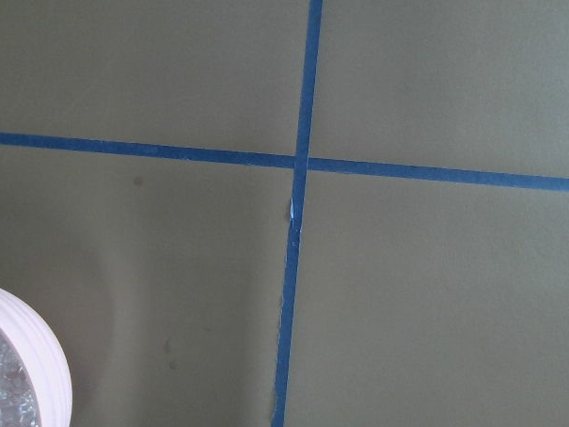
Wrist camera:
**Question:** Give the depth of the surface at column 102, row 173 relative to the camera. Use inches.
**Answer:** approx. 14.0 in

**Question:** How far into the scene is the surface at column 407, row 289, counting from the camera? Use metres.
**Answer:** approx. 0.344 m

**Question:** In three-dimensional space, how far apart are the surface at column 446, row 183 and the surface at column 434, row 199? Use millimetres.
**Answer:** approx. 15 mm

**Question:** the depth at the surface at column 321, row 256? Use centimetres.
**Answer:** approx. 34.7 cm

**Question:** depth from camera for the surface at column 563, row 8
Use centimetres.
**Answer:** approx. 33.5 cm

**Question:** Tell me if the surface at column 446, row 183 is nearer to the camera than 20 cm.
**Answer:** no

